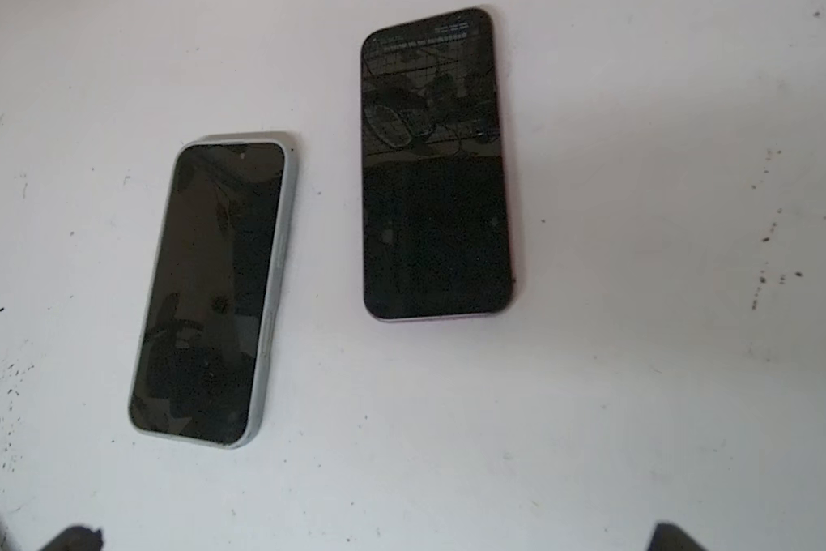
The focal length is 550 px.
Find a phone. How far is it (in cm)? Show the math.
Position in the image: (434, 181)
Edges: (418, 21), (440, 317)
Apparent size = √((440 − 418)² + (317 − 21)²) = 297 px
True size ≈ 14.6 cm
Distance from the camera = focal length × true size ÷ apparent size = 550 × 14.6 ÷ 297 = 27.0 cm
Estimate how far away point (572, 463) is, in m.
0.222
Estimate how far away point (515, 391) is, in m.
0.236
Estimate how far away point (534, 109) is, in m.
0.266
